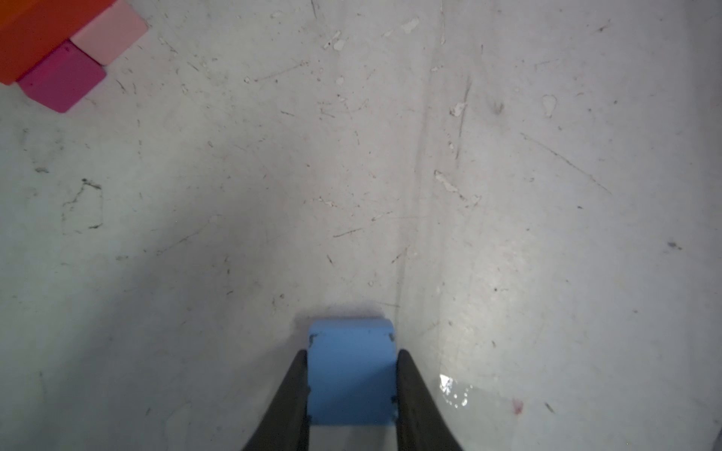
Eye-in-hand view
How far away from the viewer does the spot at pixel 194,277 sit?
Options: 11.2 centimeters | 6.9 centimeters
11.2 centimeters

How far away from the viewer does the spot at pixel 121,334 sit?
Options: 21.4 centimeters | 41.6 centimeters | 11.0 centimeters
11.0 centimeters

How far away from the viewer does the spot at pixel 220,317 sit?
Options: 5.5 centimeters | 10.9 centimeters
10.9 centimeters

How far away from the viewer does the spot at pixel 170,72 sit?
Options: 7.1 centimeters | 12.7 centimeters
12.7 centimeters

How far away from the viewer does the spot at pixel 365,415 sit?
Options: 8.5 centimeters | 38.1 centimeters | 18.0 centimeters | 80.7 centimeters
8.5 centimeters

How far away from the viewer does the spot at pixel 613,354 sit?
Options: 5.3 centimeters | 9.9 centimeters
9.9 centimeters

